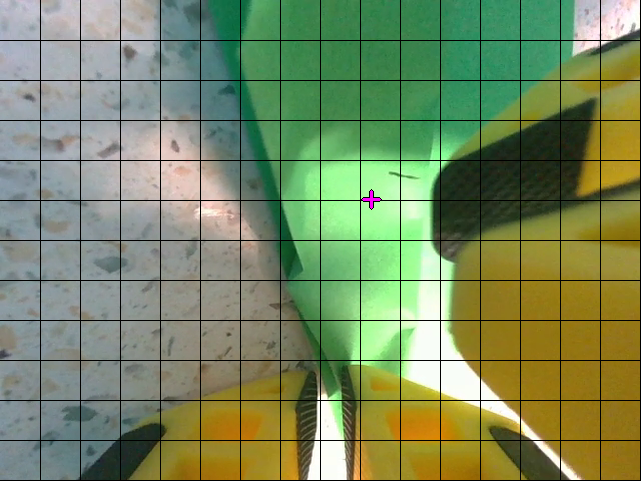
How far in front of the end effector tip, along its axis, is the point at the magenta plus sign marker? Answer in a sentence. Along the tool axis, the point at the magenta plus sign marker sits beyond the tool tip by 0.012 meters.
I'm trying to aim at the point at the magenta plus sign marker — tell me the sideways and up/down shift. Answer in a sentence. The alignment correction needed for the point at the magenta plus sign marker in the tool frame is 0.009 meters right and 0.042 meters up.
